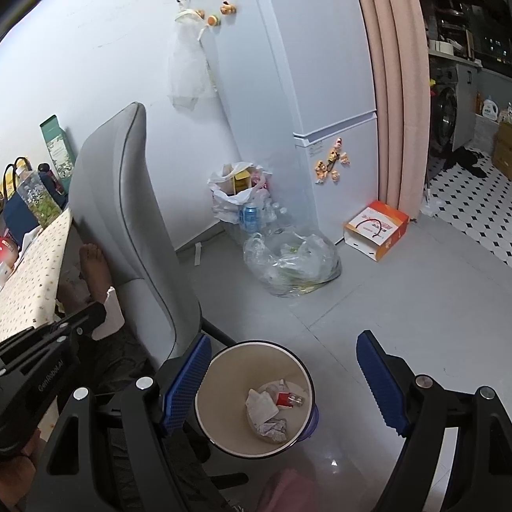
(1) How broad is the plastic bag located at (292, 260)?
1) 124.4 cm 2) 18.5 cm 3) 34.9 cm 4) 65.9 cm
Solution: 3
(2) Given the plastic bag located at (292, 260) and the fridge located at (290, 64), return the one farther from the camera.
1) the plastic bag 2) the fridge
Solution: 1
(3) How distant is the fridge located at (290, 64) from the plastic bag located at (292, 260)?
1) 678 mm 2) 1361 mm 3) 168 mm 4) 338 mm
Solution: 1
